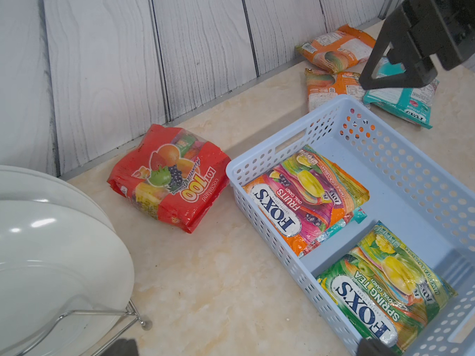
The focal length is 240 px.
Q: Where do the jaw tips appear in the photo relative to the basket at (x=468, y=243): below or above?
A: The jaw tips appear below the basket at (x=468, y=243) in the photo.
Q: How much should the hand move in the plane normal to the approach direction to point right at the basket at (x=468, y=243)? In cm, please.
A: You'd move 33.0 cm right and 10.6 cm down.
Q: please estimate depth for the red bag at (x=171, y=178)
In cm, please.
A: Maybe 36.2 cm.
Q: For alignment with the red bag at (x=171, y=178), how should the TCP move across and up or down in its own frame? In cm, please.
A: It's 10.3 cm left and 3.7 cm down.
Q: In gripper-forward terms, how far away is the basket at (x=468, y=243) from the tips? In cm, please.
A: Still 22.1 cm.
